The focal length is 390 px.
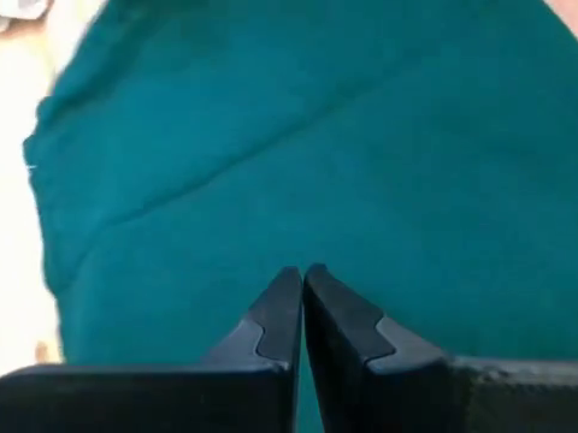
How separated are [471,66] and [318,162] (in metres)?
0.064

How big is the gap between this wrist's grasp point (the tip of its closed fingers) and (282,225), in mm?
52

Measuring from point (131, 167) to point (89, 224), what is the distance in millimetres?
38

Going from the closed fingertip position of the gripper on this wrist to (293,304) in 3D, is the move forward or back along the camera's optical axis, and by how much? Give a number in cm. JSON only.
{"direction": "back", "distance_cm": 3.1}

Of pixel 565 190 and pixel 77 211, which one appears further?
pixel 77 211

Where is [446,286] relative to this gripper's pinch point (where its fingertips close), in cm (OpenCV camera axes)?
(4.7, 0.4, 2.1)

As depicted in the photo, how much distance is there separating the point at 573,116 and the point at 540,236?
3.9 cm

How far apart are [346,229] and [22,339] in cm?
19.3

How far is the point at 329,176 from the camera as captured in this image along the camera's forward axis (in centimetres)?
15.5

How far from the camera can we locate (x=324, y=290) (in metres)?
0.086

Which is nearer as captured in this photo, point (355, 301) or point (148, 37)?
point (355, 301)

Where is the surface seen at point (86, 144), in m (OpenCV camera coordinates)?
(-0.115, -0.041, 0.215)

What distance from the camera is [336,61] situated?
0.532ft

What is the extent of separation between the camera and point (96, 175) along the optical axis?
0.205 m

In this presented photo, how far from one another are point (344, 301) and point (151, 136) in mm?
152

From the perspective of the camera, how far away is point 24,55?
0.265 meters

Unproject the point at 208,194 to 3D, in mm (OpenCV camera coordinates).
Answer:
(-36, -10, 176)

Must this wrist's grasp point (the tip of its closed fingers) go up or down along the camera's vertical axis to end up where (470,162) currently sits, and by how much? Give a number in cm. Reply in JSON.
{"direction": "up", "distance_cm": 3.7}

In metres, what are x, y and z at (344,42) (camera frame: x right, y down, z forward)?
(0.023, -0.072, 0.162)

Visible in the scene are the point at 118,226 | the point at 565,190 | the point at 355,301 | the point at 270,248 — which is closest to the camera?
the point at 355,301

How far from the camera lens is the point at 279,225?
0.159m

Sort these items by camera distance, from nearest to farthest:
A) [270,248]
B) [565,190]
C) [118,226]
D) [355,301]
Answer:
[355,301]
[565,190]
[270,248]
[118,226]

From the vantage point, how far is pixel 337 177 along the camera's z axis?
153 mm

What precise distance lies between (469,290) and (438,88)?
0.236 feet

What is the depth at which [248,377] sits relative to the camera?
33 millimetres

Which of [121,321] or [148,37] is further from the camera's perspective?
[148,37]

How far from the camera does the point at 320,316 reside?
0.266 ft
